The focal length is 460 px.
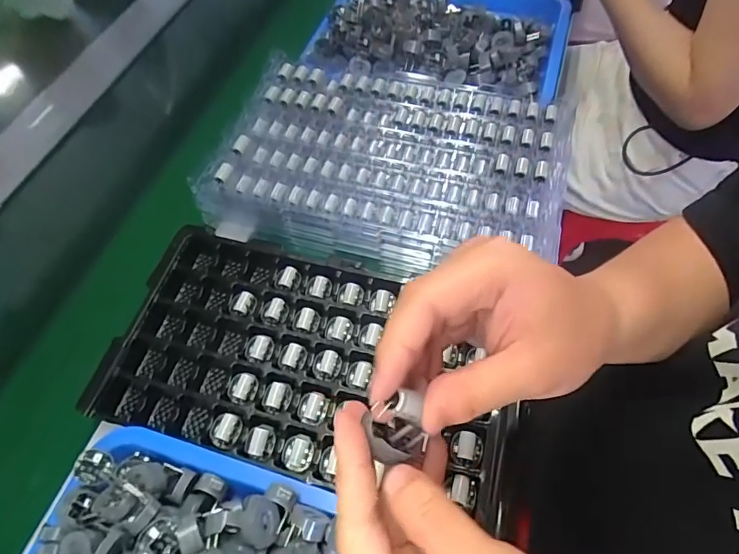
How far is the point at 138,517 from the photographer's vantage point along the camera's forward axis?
1.058 ft

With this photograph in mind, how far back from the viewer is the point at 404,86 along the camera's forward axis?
1.782 feet

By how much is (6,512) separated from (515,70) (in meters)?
1.546

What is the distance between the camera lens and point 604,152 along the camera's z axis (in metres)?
0.749

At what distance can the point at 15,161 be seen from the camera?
5.303 ft

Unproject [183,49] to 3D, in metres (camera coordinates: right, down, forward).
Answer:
(-0.635, -0.774, 1.561)

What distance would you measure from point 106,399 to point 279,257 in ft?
0.643

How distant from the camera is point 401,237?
0.440m

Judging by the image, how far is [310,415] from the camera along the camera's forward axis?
0.388 metres

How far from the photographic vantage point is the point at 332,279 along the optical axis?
455 mm

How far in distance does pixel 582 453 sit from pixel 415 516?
0.153m

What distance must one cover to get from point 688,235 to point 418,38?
15.47 inches

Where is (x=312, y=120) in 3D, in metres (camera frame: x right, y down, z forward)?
(-0.067, -0.181, 0.529)

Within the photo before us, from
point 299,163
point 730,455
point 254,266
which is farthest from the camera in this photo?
point 299,163

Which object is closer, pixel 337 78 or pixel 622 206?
pixel 337 78

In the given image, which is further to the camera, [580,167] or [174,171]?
[174,171]

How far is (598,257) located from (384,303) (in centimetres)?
81.5

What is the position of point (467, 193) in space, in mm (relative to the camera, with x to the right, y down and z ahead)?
(101, -86, 475)

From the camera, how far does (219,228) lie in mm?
508

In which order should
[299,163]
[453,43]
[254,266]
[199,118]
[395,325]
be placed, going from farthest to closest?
1. [199,118]
2. [453,43]
3. [299,163]
4. [254,266]
5. [395,325]

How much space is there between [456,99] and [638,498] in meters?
0.437

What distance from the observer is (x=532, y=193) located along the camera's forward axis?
18.24 inches
